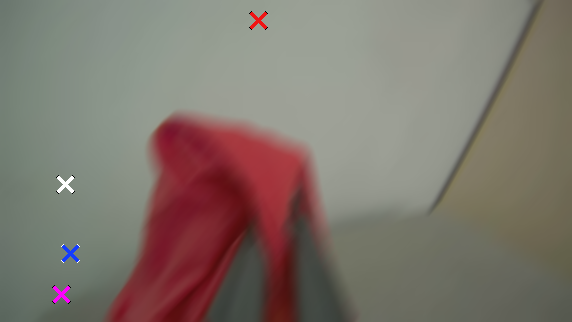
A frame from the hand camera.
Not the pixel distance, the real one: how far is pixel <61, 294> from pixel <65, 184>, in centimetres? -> 24.4 cm.
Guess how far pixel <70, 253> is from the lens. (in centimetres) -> 36.6 cm.
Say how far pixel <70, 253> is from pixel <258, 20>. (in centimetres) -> 50.8 cm.
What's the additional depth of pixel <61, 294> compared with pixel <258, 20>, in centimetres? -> 6.1 cm.
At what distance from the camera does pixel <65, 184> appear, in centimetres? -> 31.9 cm.
